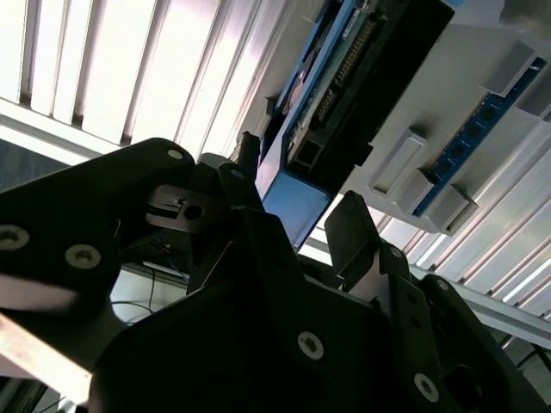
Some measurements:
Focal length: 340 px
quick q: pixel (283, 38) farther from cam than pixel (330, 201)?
Yes
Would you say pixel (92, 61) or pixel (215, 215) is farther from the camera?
Pixel (92, 61)
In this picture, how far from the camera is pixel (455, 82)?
Approximately 24.7 centimetres
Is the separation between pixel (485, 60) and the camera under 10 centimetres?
No
